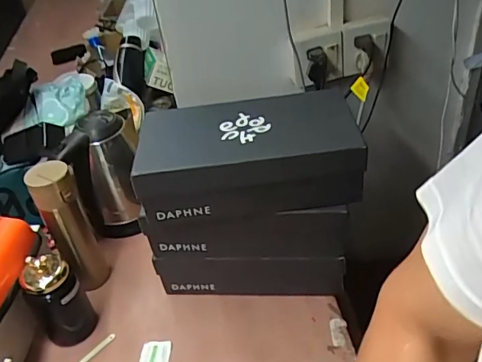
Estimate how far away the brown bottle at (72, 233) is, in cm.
76.0
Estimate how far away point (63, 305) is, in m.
0.669
